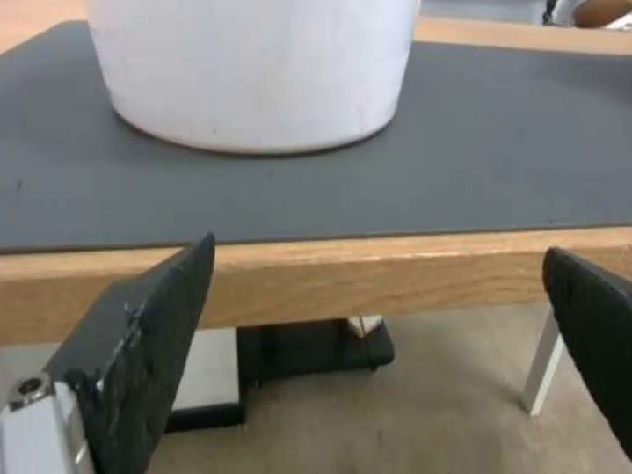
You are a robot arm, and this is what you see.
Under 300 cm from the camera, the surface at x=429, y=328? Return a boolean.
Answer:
true
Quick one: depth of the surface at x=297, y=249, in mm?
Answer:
Close to 187 mm.
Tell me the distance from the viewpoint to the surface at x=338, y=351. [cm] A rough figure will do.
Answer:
Looks like 128 cm.
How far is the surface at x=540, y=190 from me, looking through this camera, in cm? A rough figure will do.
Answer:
I'd say 23 cm.
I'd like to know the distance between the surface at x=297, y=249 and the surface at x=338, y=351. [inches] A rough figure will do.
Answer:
About 44 in, straight-line.
